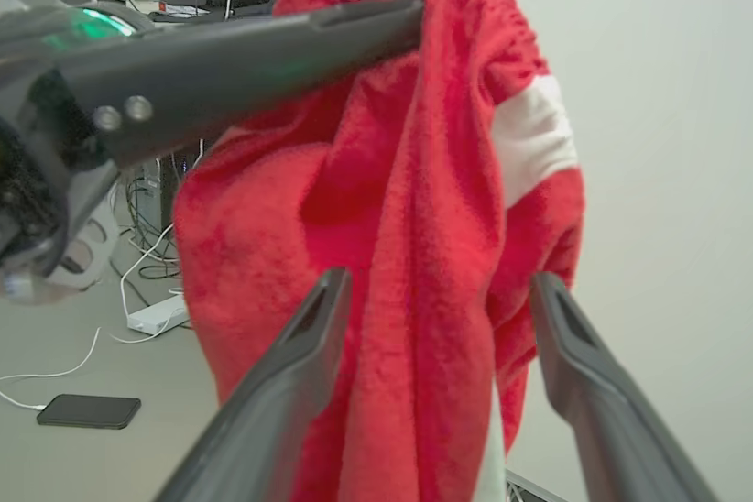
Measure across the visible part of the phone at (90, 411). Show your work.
Physical size: about 17.0 cm
Edges: (44, 408), (134, 414)
Size in pixels = sqrt((134 - 44)^2 + (414 - 408)^2) = 90 px
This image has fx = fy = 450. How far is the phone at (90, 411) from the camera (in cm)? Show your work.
Depth = focal length * physical size / size in pixels = 450 * 17.0 / 90 = 85.0 cm
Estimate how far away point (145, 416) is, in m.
0.88
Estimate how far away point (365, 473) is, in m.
0.10
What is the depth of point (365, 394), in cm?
10.0
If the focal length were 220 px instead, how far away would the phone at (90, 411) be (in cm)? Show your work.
Depth = focal length * physical size / size in pixels = 220 * 17.0 / 90 = 41.6 cm
